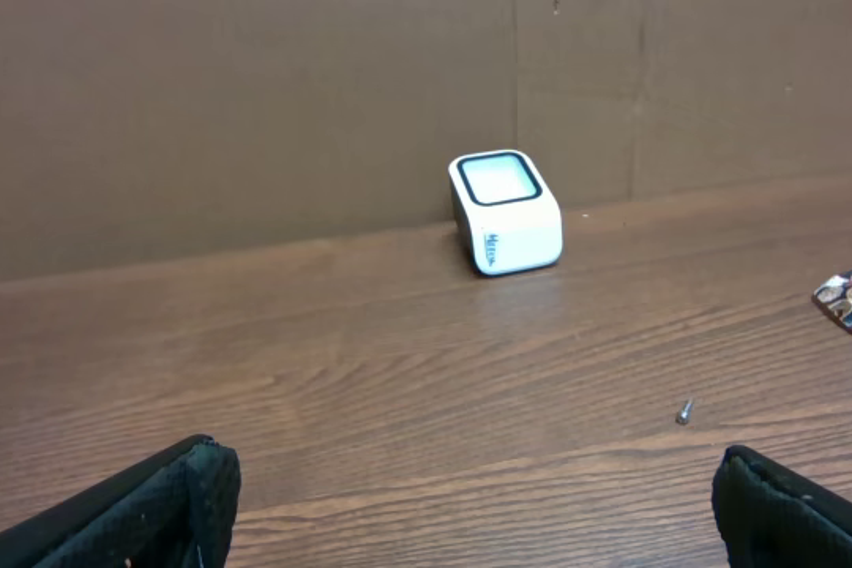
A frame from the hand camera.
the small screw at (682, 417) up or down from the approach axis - down
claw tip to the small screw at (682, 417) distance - 0.27 m
